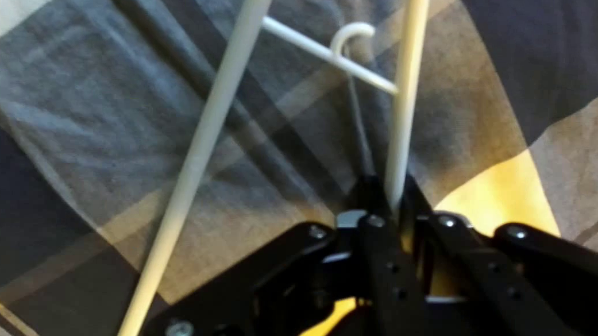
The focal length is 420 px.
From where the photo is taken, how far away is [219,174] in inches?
6.15

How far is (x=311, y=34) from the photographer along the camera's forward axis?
14.4 centimetres

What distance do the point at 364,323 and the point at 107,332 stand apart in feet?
0.461

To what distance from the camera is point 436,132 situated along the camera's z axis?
164 millimetres

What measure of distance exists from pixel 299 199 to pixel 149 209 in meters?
0.056

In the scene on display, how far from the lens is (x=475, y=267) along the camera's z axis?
0.097m

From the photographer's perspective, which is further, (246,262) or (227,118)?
(227,118)

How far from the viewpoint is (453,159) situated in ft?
0.557

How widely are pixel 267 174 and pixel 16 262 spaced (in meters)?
0.104

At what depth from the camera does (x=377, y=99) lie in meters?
0.153

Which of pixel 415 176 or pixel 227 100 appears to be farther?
pixel 415 176

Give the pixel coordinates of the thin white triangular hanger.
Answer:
(212, 121)

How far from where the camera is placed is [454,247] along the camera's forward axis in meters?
0.110

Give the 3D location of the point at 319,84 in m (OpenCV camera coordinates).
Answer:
(0.007, -0.030, 0.149)

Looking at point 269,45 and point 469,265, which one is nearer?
point 469,265

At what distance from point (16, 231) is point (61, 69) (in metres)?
0.065

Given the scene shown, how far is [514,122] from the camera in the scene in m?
0.169

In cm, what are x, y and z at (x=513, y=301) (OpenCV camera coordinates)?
(4.4, 2.7, 8.6)
